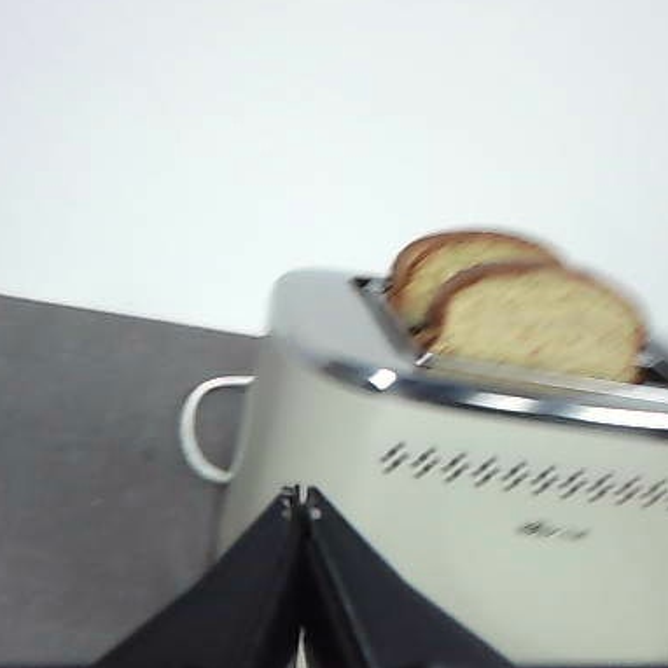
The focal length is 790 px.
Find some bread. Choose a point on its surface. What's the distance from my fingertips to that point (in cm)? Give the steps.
Where the fingertips would meet: at (299, 514), depth ≈ 13.3 cm
Bread: at (541, 317), depth ≈ 35.1 cm
Ahead = object depth - fingertip depth = 35.1 - 13.3 = 21.8 cm
Right of the fingertips ≈ 10.7 cm
Down from the fingertips ≈ -4.3 cm
Distance = √(ahead² + right² + down²) = √(21.8² + 10.7² + (-4.3)²) = 24.7 cm
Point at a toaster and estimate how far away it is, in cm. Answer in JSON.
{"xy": [572, 514], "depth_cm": 34.6}
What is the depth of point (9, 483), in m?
0.505
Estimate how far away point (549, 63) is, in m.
0.777
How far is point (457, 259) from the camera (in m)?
0.409
